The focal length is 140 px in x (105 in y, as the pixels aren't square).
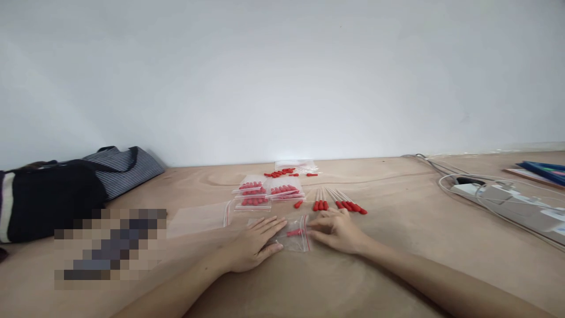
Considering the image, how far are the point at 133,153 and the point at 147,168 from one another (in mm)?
87

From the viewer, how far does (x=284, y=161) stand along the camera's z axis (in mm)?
662

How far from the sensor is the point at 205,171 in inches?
24.85

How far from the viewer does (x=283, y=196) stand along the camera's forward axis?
41.2 cm

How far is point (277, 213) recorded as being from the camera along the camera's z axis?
14.34 inches

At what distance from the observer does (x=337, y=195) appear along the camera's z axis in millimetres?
426

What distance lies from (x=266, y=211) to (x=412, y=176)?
0.565 m

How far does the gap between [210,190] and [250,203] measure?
6.57 inches

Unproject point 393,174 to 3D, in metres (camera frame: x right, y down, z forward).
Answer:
(0.412, 0.081, 0.550)

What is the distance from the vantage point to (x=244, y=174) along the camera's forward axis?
22.35 inches

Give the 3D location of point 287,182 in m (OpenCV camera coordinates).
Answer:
(-0.006, 0.108, 0.482)

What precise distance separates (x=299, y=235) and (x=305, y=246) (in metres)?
0.027

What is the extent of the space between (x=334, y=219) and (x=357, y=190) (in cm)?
23.2

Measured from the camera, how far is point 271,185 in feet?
1.509

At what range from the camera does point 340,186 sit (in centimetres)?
47.9

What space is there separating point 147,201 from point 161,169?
0.836 ft

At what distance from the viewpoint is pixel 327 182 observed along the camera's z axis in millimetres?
498

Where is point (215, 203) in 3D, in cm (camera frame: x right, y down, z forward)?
(-21.5, 17.3, 40.5)
